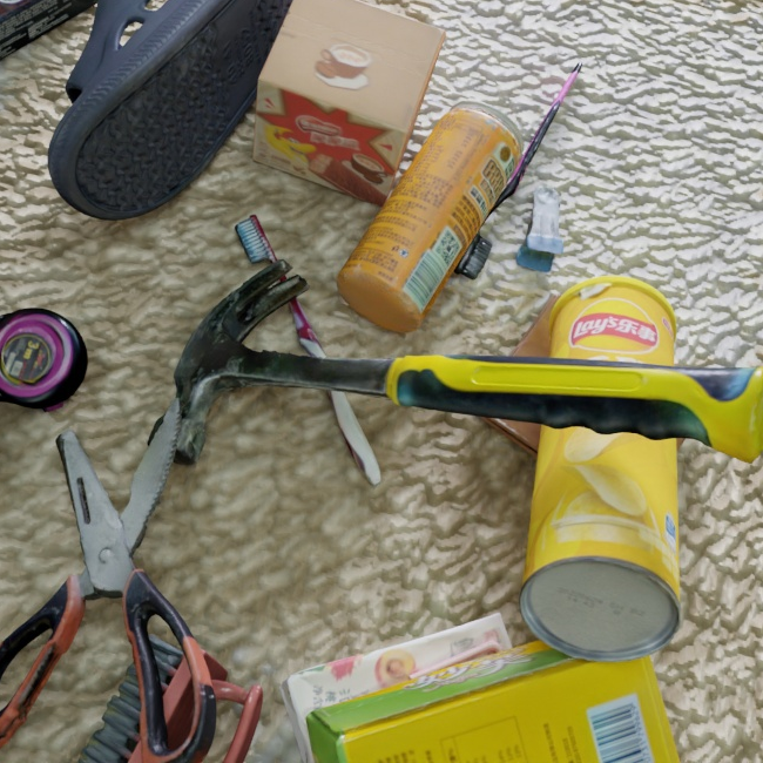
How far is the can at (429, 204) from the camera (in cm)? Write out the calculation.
Edges: (499, 112), (366, 318)
Physical size parallel to the image plane: about 15.1 cm
Apparent size = sqrt((499 - 366)^2 + (318 - 112)^2) = 245 px
Focal length: about 1080 px
Distance from the camera = focal length * physical size / apparent size = 1080 * 15.1 / 245 = 66.6 cm
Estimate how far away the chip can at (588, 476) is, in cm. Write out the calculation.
Edges: (600, 276), (600, 661)
Physical size parallel to the image plane: about 19.6 cm
Apparent size = 661 - 276 = 385 px
Distance from the camera = focal length * physical size / apparent size = 1080 * 19.6 / 385 = 55.0 cm
